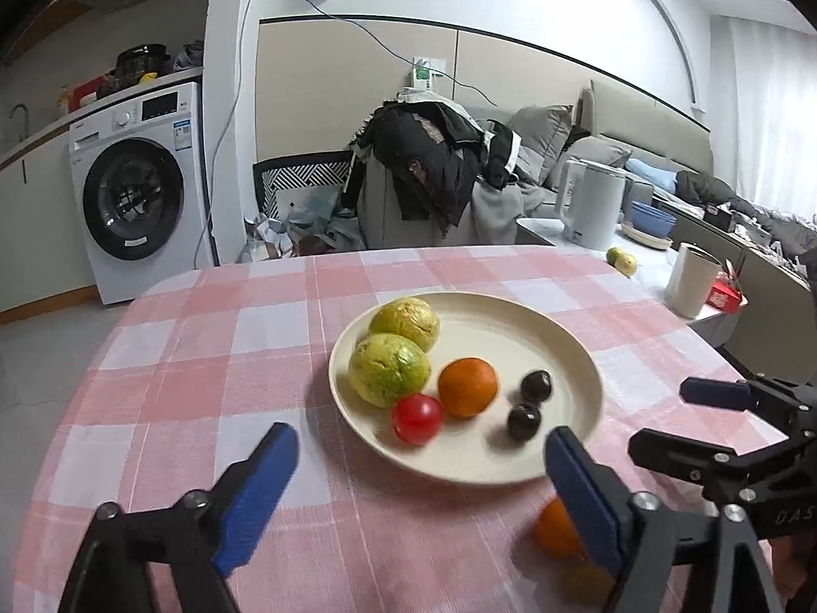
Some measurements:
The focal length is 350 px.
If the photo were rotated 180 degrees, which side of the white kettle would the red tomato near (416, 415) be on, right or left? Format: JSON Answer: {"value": "right"}
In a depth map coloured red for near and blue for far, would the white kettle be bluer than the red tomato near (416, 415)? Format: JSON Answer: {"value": "yes"}
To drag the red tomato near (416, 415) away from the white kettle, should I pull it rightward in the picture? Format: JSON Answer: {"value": "no"}
